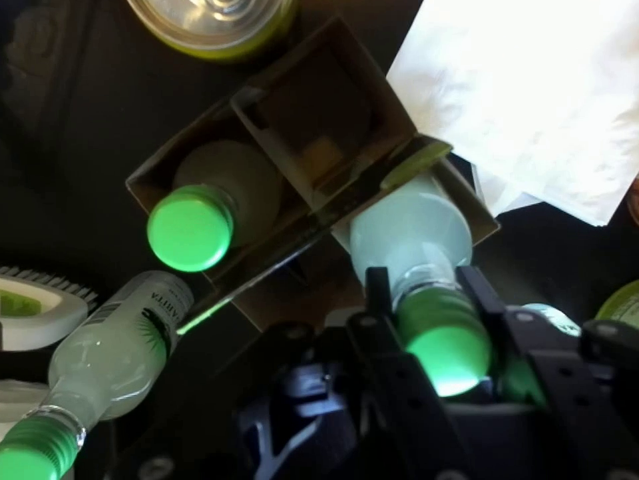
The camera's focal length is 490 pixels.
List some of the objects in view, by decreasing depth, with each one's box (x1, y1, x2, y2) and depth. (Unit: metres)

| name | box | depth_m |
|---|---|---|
| yellow metal can | [128, 0, 298, 62] | 0.221 |
| green-lidded jar | [147, 185, 234, 272] | 0.175 |

